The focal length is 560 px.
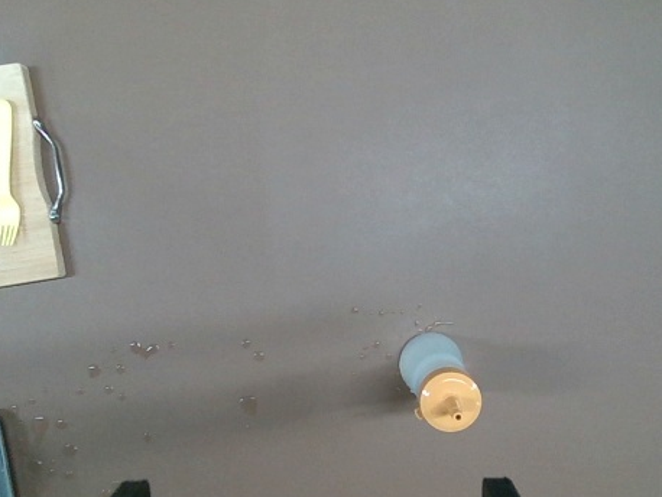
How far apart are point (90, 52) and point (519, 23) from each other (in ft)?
1.570

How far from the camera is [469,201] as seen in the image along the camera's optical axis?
622mm

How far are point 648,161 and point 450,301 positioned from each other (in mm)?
268

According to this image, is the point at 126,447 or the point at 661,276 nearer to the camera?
the point at 661,276

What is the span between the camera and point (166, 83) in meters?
0.645

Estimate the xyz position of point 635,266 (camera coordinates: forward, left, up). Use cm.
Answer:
(60.9, -34.1, -2.0)

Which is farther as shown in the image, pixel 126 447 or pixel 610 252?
pixel 126 447

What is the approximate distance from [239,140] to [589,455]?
536mm

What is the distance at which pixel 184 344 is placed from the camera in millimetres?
646

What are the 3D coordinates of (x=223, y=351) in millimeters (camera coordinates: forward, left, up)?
(643, 123, -119)

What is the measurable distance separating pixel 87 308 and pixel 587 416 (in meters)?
0.588

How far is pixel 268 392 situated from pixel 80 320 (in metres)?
0.233

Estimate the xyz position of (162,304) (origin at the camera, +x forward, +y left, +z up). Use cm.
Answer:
(64.7, 19.3, -6.5)

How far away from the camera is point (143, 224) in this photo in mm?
648

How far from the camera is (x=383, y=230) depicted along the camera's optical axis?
62.9 centimetres

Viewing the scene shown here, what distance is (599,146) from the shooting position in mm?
611

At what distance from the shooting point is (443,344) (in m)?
0.576

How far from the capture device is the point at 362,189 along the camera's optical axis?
63.0cm

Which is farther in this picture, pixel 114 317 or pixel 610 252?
pixel 114 317

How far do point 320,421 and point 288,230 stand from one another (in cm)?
22.2

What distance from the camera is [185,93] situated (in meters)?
0.644
